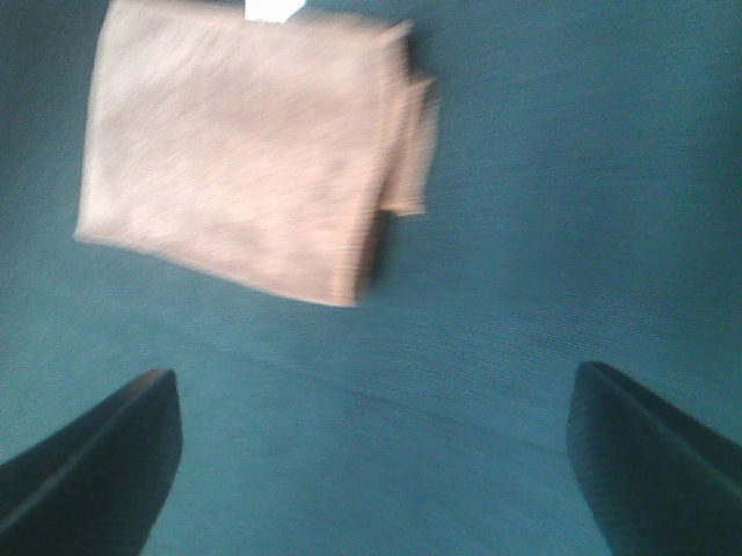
Figure out the three-component gripper-frame offset to the towel @ x=242, y=146. It may not be in the frame, in which case answer "can't see it".
Getting the fingertips onto the towel @ x=242, y=146 requires moving 6.4 centimetres to the left, 1.8 centimetres up and 20.9 centimetres forward.
